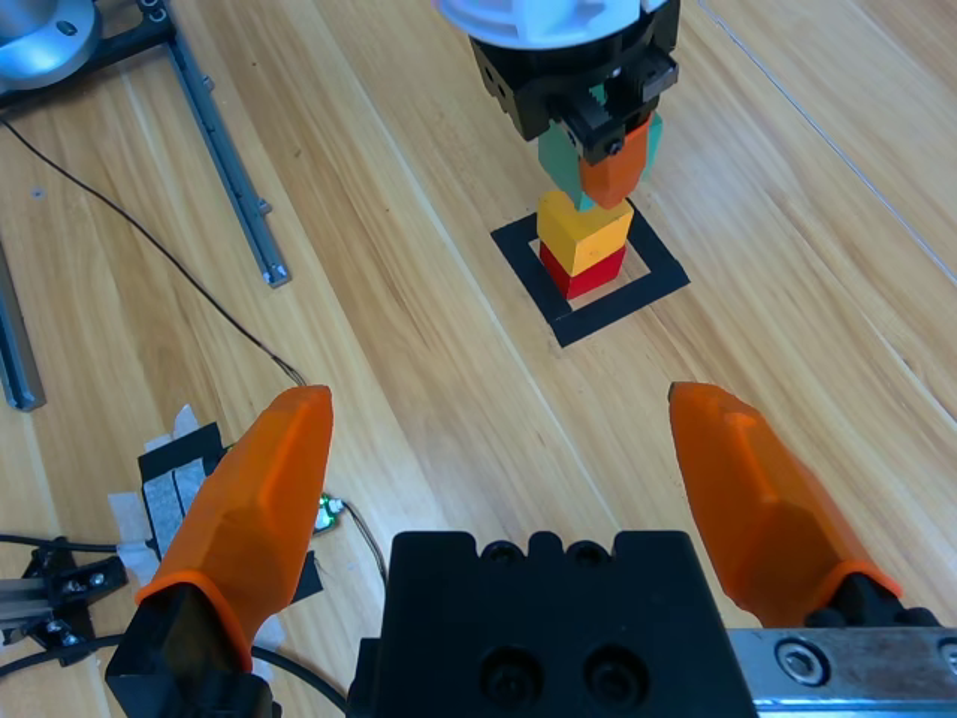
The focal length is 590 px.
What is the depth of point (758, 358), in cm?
38.4
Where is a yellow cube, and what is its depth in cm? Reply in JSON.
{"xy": [579, 238], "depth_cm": 33.1}
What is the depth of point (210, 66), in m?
0.489
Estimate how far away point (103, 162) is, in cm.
46.3
